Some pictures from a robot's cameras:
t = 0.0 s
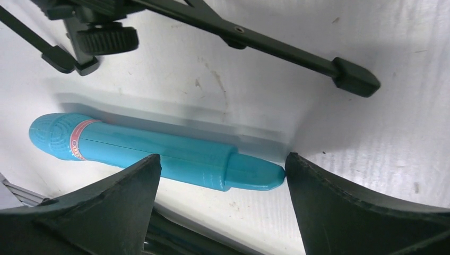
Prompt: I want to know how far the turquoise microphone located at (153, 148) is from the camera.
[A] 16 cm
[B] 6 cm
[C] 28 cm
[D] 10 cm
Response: A

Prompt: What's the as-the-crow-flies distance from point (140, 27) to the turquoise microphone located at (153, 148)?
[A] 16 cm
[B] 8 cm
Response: B

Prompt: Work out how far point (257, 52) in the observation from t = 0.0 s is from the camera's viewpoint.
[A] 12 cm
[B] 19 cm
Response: A

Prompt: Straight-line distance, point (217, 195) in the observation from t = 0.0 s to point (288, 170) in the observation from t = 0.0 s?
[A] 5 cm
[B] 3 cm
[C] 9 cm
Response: C

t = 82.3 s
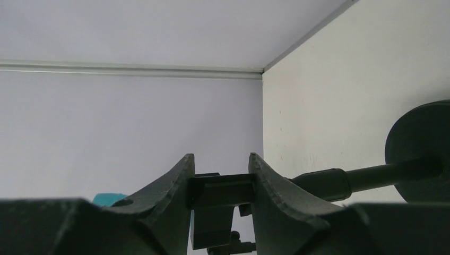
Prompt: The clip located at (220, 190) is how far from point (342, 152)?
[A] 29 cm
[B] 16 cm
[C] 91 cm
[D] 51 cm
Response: A

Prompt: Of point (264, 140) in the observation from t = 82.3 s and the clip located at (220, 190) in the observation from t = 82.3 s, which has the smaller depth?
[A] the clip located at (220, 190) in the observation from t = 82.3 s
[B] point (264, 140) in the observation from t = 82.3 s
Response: A

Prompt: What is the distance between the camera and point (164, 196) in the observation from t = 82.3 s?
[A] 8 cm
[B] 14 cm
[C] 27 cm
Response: A

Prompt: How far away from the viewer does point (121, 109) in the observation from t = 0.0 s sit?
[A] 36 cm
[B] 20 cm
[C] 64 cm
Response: B

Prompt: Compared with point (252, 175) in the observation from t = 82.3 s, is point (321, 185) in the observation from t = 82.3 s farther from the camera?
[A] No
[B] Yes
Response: B

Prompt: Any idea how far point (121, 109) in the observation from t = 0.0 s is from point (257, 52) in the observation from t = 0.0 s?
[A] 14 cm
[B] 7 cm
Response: A

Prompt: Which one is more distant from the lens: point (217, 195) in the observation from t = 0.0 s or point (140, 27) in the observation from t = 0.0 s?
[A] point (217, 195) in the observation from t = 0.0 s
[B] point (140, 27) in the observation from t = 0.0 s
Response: A

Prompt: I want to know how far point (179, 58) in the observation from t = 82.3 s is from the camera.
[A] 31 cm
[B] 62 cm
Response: B

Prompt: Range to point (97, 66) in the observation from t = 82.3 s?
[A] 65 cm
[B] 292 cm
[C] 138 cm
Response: A

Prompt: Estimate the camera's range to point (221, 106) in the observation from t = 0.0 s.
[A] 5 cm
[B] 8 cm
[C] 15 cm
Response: C

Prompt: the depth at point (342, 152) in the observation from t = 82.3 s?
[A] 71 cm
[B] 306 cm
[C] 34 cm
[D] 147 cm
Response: C

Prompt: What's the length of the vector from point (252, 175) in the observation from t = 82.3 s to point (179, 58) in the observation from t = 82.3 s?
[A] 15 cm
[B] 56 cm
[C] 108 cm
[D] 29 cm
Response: B

